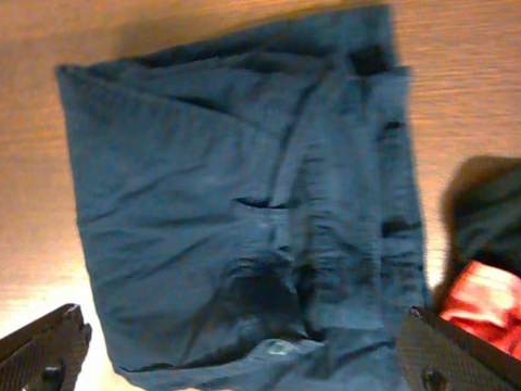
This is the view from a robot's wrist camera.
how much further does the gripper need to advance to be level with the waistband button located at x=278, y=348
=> ~93 mm
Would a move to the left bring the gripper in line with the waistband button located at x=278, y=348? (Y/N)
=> N
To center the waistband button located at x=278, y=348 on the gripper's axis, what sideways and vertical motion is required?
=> 23 mm to the right; 112 mm down
